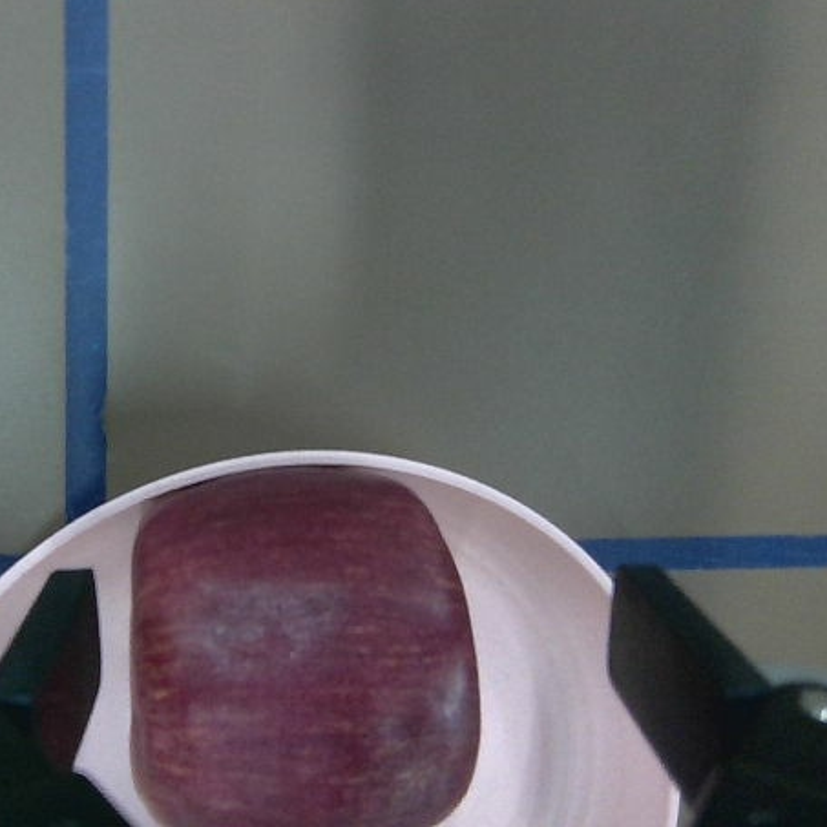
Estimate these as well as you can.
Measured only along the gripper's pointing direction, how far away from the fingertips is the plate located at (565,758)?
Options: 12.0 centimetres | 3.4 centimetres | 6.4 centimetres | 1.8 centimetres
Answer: 6.4 centimetres
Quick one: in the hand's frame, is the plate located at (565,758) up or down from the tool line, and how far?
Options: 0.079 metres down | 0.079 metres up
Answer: 0.079 metres down
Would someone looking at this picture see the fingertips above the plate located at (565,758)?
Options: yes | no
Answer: yes
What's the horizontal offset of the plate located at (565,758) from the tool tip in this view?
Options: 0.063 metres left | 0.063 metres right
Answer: 0.063 metres right
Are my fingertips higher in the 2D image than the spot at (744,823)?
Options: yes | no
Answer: yes
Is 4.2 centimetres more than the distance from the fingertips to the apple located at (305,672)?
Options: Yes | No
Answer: Yes
